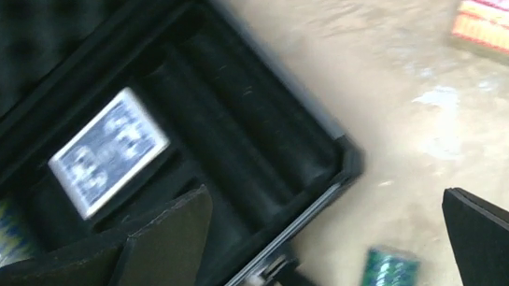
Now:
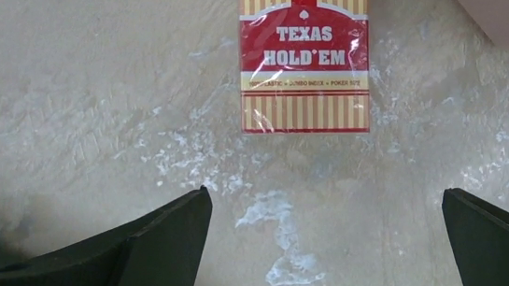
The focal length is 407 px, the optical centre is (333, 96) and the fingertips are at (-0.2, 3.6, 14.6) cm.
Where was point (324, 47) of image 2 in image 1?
out of view
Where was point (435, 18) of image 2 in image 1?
out of view
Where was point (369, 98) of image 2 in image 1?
out of view
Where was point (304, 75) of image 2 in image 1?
[503, 13]
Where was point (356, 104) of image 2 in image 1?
out of view
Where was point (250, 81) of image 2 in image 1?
[467, 6]
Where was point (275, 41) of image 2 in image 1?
out of view
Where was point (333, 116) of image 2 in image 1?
out of view
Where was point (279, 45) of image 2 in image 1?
out of view
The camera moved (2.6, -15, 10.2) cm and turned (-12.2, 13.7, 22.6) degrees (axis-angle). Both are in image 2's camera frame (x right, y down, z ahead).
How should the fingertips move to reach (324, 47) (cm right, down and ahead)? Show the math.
Same point in image 1: out of view, so can't triangulate
Depth by eye ≈ 20.4 cm
Right of the camera = (x - centre x) × depth / focal length = (324 - 333) × 20.4 / 407 = -0.5 cm
Down from the camera = (y - centre y) × depth / focal length = (47 - 96) × 20.4 / 407 = -2.5 cm
Offset = (right, down, depth) - fingertips = (-0.5, -2.5, 20.4) - (-0.2, 3.6, 14.6) = (-0.3, -6.1, 5.8) cm
If I closed now, would that point be between the fingertips? no
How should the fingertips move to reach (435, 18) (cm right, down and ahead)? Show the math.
Same point in image 1: out of view, so can't triangulate
Depth by eye ≈ 22.6 cm
Right of the camera = (x - centre x) × depth / focal length = (435 - 333) × 22.6 / 407 = 5.7 cm
Down from the camera = (y - centre y) × depth / focal length = (18 - 96) × 22.6 / 407 = -4.3 cm
Offset = (right, down, depth) - fingertips = (5.7, -4.3, 22.6) - (-0.2, 3.6, 14.6) = (5.9, -7.9, 8.0) cm
If I closed now, would that point be between the fingertips? no
